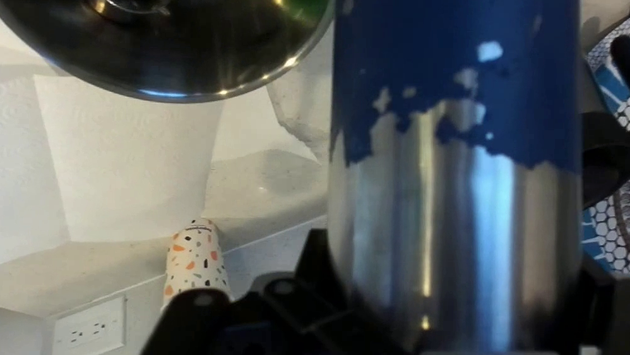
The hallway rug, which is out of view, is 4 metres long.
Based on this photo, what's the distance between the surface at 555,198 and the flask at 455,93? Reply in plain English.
Measured point to point, the surface at 555,198 and the flask at 455,93 are 3.7 cm apart.

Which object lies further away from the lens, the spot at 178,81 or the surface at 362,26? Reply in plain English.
Of the pair the spot at 178,81 and the surface at 362,26, the one farther out is the spot at 178,81.

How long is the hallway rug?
4 metres

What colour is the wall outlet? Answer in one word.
white

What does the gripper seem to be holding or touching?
a metal cylinder with chipped paint

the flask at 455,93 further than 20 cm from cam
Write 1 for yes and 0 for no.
0

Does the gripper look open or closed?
open around a cylinder

